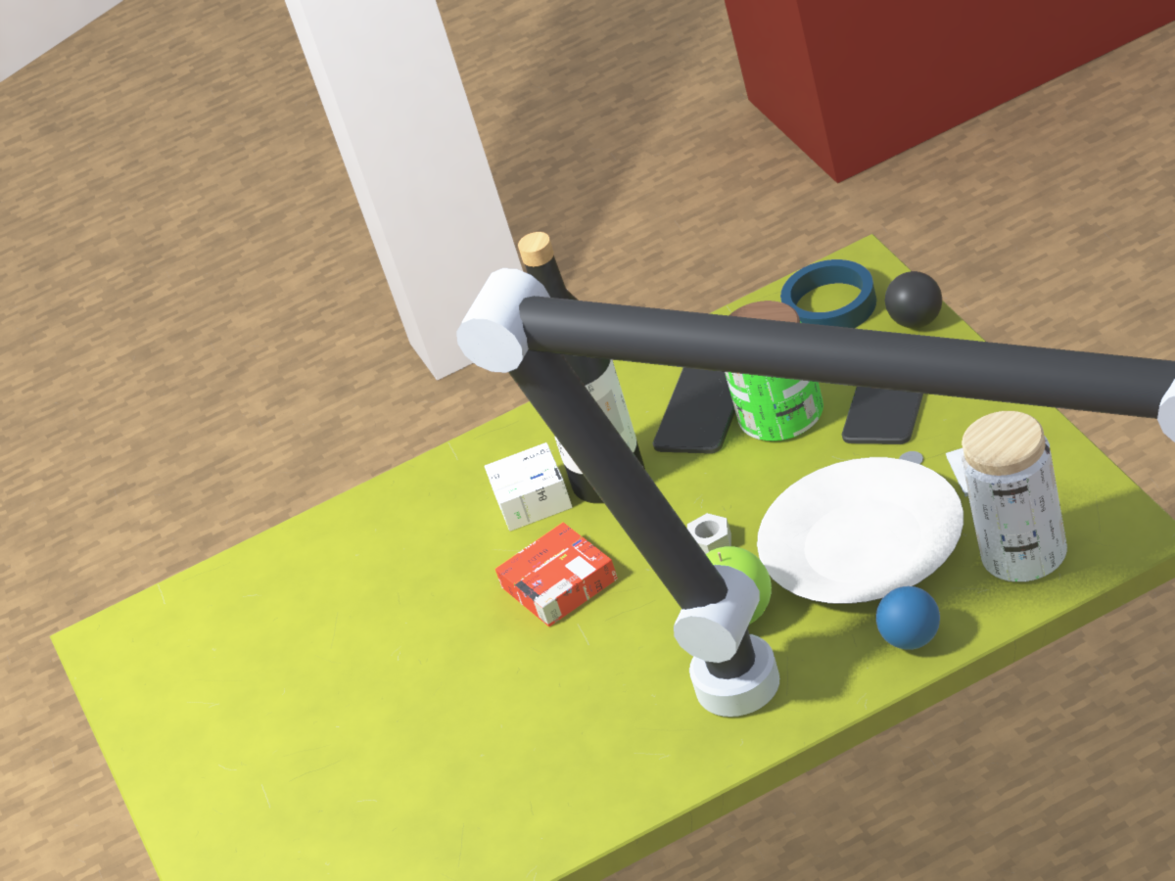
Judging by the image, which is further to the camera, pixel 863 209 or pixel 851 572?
pixel 863 209

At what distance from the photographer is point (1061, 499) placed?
2.54 m

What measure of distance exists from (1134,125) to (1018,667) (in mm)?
1113

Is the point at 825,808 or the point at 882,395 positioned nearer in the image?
the point at 882,395

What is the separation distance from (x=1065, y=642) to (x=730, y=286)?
924mm

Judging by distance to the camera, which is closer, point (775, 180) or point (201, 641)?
point (201, 641)

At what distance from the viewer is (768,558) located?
2.55m

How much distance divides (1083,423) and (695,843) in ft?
2.73

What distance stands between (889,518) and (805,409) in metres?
0.16

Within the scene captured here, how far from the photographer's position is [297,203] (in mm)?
4493

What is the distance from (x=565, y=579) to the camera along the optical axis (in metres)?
2.58

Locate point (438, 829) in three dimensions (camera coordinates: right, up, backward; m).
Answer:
(-0.133, -0.346, -2.415)

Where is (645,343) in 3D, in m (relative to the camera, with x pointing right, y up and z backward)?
(0.047, 0.078, -2.173)

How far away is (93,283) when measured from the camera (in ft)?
14.63

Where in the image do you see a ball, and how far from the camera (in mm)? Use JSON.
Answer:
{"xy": [914, 300], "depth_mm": 2734}

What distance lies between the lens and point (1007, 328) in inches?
150.59

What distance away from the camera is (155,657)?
8.781ft

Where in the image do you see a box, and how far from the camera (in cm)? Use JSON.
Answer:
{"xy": [528, 486], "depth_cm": 267.3}

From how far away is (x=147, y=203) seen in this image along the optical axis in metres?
4.60
